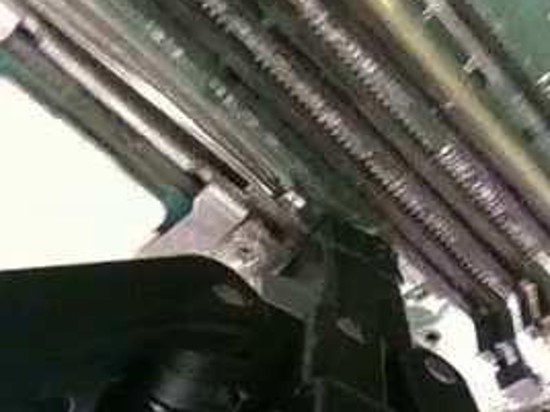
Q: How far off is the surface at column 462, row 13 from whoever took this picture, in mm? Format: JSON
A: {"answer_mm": 130}
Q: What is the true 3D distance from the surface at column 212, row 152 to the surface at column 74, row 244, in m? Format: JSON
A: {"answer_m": 0.032}
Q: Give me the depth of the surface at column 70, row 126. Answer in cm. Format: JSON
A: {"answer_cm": 14.1}
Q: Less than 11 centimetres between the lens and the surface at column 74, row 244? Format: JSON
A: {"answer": false}
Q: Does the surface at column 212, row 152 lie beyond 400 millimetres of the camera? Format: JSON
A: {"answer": false}
